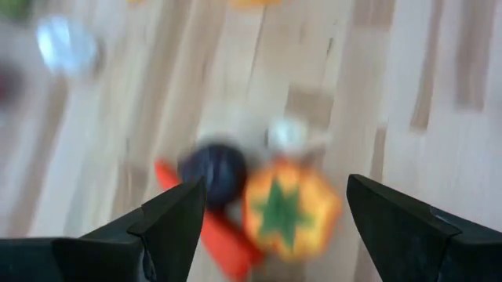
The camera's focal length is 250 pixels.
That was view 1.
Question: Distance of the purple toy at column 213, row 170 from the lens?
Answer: 20.3 cm

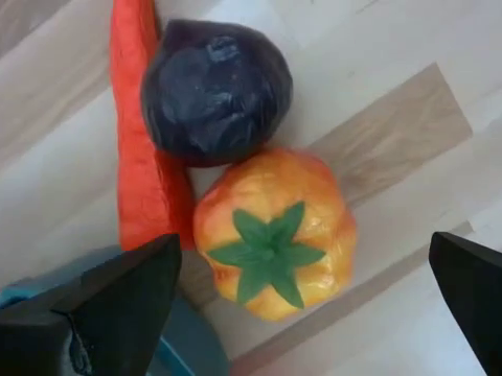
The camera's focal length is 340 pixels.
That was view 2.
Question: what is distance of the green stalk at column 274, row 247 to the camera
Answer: 13.7 cm

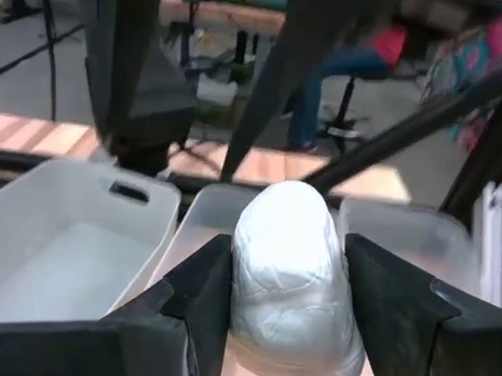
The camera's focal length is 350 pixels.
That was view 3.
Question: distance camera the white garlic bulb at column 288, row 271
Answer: 8.6 cm

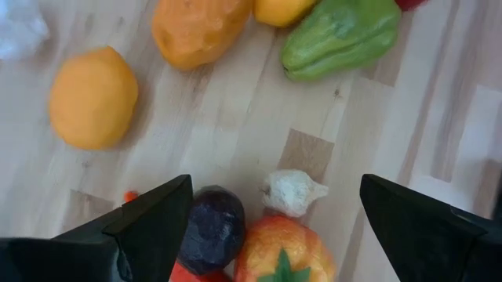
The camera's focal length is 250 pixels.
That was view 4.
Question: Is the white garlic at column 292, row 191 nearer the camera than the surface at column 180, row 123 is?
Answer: yes

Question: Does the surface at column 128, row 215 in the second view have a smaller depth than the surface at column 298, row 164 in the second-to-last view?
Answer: yes

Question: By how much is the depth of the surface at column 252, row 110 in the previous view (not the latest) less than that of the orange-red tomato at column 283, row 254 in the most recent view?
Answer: 5.6 cm

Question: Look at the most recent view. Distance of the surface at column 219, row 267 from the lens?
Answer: 18.0 cm

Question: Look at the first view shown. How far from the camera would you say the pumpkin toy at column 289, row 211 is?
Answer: 18.5 cm

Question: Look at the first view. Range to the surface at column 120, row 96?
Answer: 29.7 cm

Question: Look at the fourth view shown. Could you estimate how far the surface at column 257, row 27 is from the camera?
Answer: 24.6 cm

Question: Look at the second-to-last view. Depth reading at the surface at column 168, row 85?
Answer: 32.2 cm

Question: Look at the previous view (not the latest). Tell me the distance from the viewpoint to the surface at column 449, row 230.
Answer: 36.3 cm

